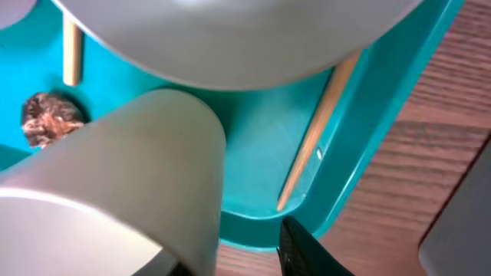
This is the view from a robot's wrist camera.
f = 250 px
[INFO] approach-axis distance from fingertips to the bowl near (229, 38): 1.1 in
[INFO] the bowl near (229, 38) offset from gripper (L/R): Left by 0.2 in
[INFO] the bowl near (229, 38) vertical misalignment, end effector frame: Up by 2.6 in
